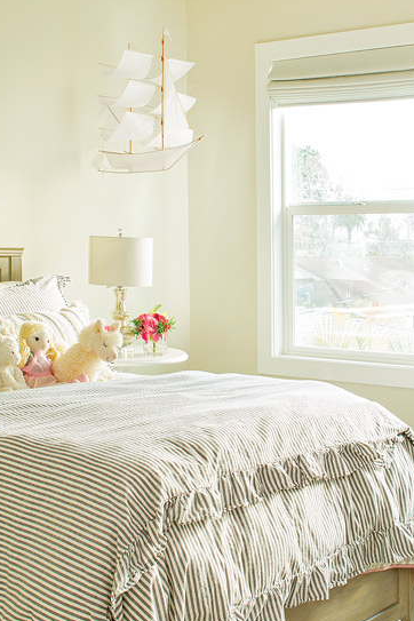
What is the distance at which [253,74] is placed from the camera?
15.9ft

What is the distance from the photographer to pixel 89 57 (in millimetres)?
4584

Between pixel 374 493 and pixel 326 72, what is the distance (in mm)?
2481

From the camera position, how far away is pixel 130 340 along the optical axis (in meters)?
4.56

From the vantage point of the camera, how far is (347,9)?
4.52m

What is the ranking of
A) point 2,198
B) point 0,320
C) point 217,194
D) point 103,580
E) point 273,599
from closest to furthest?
1. point 103,580
2. point 273,599
3. point 0,320
4. point 2,198
5. point 217,194

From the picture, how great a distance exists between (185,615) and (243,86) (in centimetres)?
334

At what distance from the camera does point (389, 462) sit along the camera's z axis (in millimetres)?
2841

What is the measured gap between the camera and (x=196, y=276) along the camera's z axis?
17.0 ft

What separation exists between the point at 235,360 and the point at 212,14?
1850 millimetres

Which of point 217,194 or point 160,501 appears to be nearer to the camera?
point 160,501

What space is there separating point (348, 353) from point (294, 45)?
1561 millimetres

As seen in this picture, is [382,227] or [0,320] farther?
[382,227]

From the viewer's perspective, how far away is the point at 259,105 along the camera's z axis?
484cm

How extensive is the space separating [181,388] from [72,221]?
1702mm

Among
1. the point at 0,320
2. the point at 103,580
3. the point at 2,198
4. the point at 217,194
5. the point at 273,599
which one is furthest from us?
the point at 217,194

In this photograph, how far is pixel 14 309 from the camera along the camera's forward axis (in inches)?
141

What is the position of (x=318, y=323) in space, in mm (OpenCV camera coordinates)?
(567, 62, 4805)

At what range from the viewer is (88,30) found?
456 cm

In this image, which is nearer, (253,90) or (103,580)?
(103,580)

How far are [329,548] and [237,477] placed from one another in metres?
0.41

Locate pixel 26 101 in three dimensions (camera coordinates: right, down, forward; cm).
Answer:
(-82, -95, 429)

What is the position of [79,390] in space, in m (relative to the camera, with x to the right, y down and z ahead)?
(-0.40, 0.25, 3.00)
